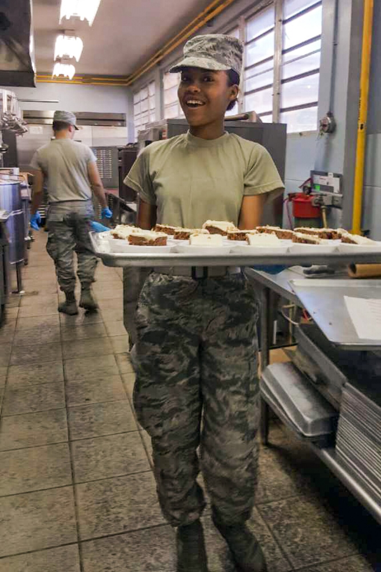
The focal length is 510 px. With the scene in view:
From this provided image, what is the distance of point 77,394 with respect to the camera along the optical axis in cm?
302

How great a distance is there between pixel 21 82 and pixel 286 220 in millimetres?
2350

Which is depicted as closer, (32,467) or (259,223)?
(259,223)

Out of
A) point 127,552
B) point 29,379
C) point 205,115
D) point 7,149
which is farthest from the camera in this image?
point 7,149

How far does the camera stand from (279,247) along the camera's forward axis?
135cm

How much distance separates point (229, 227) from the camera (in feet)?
4.76

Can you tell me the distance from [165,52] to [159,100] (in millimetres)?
1072

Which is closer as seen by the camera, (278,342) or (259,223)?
(259,223)

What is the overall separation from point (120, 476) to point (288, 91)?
3737mm

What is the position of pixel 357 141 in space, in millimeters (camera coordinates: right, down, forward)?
(1091, -944, 3328)

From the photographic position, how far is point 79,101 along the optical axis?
1094cm

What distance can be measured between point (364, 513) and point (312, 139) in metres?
2.84

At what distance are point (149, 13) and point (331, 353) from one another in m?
5.73

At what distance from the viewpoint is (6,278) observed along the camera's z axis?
4359 mm

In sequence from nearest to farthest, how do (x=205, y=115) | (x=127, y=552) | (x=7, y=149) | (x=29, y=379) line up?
(x=205, y=115)
(x=127, y=552)
(x=29, y=379)
(x=7, y=149)

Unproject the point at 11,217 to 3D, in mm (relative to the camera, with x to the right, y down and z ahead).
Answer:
(-1740, -670, 4961)

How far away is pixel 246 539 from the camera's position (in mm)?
1617

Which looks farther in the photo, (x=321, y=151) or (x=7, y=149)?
(x=7, y=149)

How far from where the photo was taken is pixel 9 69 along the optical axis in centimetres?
338

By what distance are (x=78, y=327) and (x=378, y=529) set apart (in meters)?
2.90

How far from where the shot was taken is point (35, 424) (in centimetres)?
266

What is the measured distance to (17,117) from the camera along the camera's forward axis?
734 centimetres

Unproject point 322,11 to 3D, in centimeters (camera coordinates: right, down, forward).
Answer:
(96, -200, 371)
